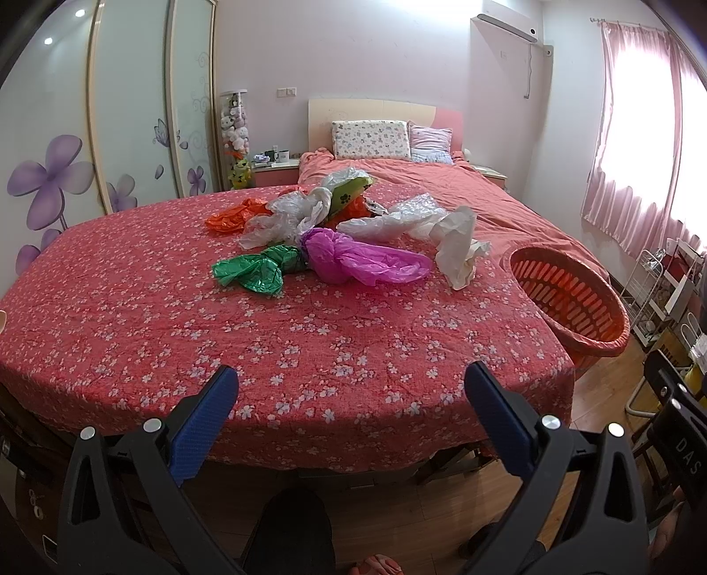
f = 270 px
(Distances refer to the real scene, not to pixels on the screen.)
Input: How far are point 397,520 and point 202,371 from each other? Roughly is fine. Use a full sentence.
Output: From point 397,520 to point 202,371 it is 83 cm.
Input: How far are point 175,170 and point 515,385 from each other? Roughly is fine. Use a full sentence.
Output: From point 175,170 to point 515,385 it is 204 cm.
Input: How far are point 312,109 and point 214,129 from each other? Roughly is fine. Use a full sentence.
Output: From point 312,109 to point 214,129 it is 92 cm.
Input: Quick one: depth of point 214,129? Roughly is fine. Use a full sentence.
Output: From the viewpoint of this photo, point 214,129 is 195 cm away.
